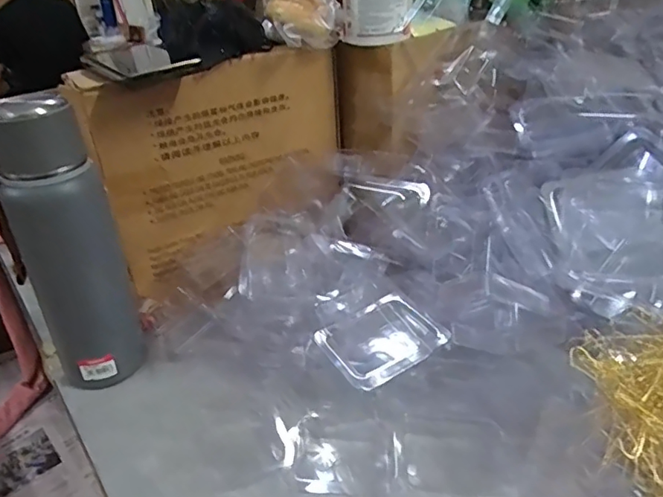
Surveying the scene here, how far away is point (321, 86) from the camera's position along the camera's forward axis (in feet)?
1.98

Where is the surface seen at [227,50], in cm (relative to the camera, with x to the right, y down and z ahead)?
(-10.5, -19.9, 52.3)

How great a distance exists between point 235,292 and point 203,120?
0.18 m

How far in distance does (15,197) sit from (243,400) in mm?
266

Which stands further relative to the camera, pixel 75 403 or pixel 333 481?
pixel 75 403

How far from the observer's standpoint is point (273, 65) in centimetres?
56.3

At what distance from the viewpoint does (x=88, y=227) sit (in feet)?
1.44

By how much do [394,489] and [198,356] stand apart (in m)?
0.22

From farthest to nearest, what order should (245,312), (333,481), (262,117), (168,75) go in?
(262,117) → (245,312) → (168,75) → (333,481)

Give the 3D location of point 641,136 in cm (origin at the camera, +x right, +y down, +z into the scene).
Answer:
(27.8, -10.1, 49.7)

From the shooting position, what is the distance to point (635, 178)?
498 mm

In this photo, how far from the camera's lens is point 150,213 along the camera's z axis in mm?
553

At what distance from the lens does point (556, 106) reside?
52.5 cm

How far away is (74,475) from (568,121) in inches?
34.71

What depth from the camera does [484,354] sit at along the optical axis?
479mm

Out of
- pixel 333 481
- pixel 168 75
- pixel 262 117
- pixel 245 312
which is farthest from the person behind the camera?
pixel 262 117

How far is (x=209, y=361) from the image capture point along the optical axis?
0.51 metres

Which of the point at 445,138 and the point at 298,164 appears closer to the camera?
the point at 445,138

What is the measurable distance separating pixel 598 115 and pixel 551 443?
299mm

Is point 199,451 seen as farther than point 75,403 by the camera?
No

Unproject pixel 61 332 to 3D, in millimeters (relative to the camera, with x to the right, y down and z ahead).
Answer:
(-257, 80, 484)

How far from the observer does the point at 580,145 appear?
52.0cm

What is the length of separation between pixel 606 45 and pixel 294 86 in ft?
1.13
